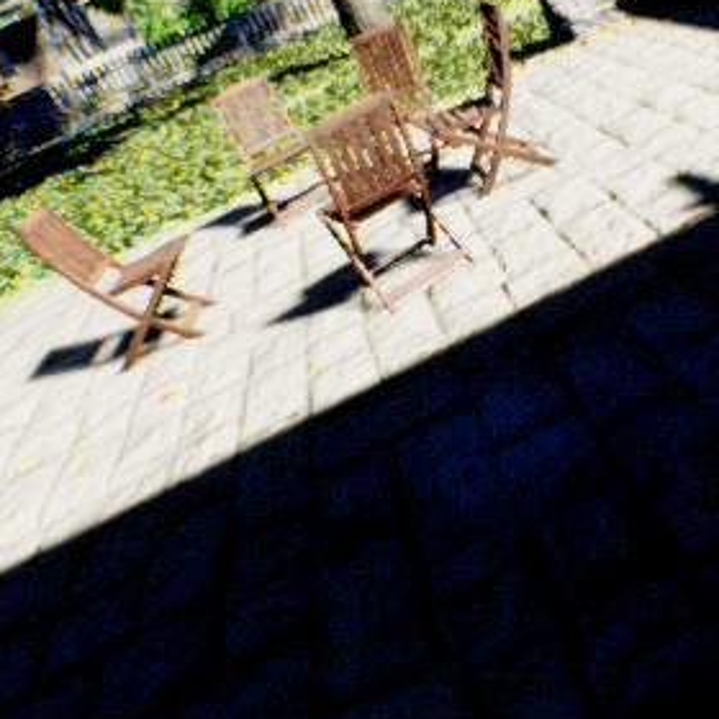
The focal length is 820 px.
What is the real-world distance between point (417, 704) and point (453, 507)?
757 millimetres

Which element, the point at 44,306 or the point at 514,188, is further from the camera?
the point at 44,306

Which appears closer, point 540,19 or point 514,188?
point 514,188

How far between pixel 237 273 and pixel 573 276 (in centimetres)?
325

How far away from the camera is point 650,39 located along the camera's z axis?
6.83 m

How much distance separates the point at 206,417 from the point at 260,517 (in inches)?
46.3

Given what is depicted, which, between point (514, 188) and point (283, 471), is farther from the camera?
point (514, 188)

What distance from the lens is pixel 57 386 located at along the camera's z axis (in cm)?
626

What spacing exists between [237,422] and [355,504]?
1.27 metres

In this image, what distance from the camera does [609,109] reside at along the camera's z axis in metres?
5.80

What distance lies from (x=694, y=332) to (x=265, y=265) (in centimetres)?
389

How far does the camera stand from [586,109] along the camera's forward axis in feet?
19.8

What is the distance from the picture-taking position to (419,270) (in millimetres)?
4970

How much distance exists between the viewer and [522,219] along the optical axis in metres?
4.88

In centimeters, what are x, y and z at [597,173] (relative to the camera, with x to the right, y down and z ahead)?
(150, -117, 492)

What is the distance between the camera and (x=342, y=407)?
13.3ft

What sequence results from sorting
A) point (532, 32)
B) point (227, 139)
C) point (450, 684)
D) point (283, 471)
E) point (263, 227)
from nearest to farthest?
point (450, 684) < point (283, 471) < point (263, 227) < point (532, 32) < point (227, 139)

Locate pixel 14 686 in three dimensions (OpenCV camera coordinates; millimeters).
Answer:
(-1236, 1186, 3555)

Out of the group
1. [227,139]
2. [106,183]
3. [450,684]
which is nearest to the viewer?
[450,684]

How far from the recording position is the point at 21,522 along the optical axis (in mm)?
4715

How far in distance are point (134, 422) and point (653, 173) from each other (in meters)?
3.33

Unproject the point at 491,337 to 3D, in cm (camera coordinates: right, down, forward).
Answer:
(64, -11, 391)

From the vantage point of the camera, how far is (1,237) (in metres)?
13.4
